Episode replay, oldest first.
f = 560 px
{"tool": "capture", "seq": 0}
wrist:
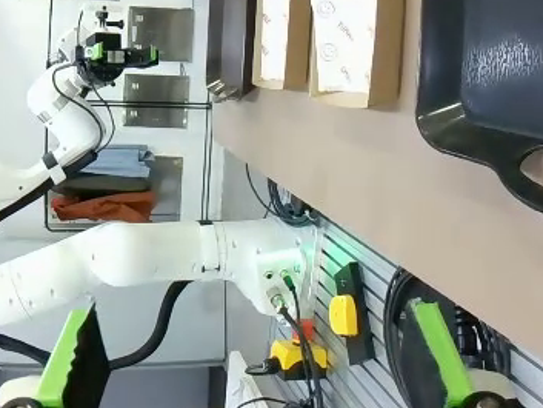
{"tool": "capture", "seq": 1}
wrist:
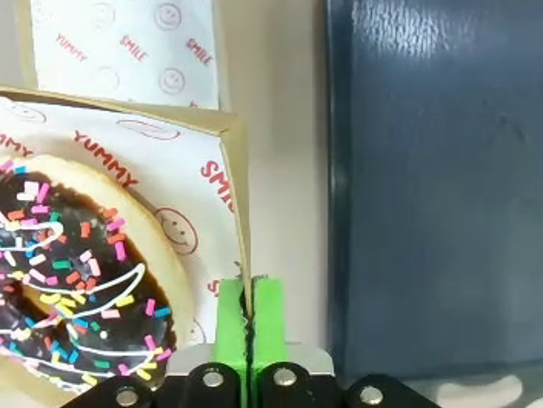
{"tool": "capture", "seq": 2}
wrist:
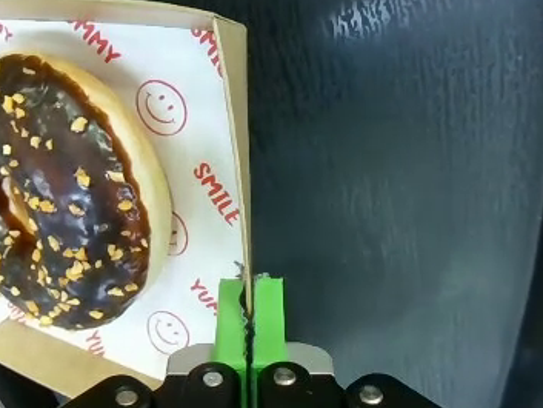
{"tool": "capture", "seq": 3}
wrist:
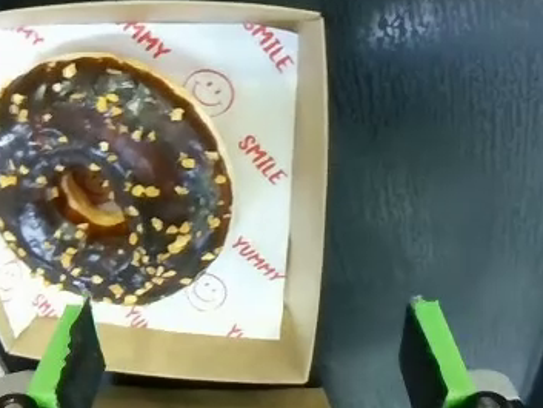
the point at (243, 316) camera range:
21.4 centimetres
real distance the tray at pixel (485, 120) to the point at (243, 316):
11.7 centimetres
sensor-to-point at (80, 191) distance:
17.8 centimetres
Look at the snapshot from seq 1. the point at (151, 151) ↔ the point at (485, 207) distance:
31.9 centimetres
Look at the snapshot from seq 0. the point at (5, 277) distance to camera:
89.3 centimetres
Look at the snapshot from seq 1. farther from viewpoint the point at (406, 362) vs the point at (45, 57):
The point at (406, 362)
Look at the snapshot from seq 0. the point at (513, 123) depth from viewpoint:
31.7 centimetres
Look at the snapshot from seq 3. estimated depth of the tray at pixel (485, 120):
19.3 centimetres
